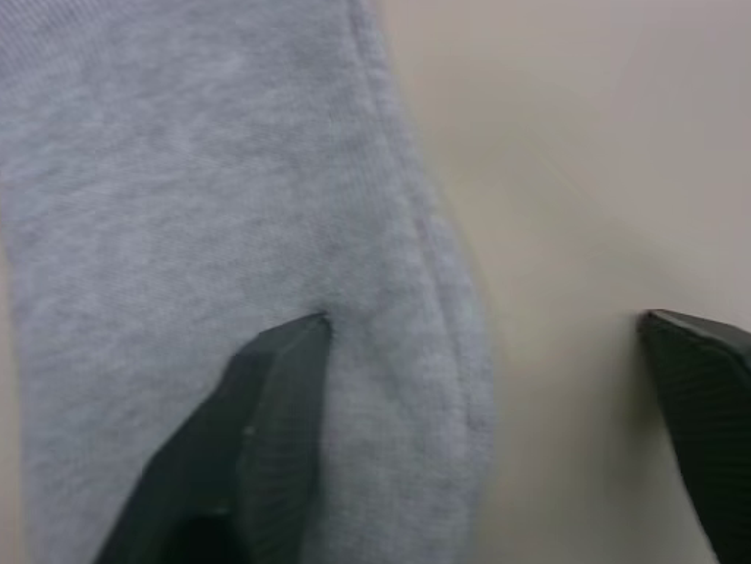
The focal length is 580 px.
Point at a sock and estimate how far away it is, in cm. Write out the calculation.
Location: (202, 229)
Edges: (11, 315), (456, 241)
Size in pixels = sqrt((456 - 11)^2 + (315 - 241)^2) = 451 px
Actual size: about 8.2 cm
Depth = focal length * actual size / size in pixels = 580 * 8.2 / 451 = 10.5 cm
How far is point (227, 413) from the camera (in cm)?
6.6
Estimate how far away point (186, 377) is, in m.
0.096
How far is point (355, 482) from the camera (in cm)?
8.5
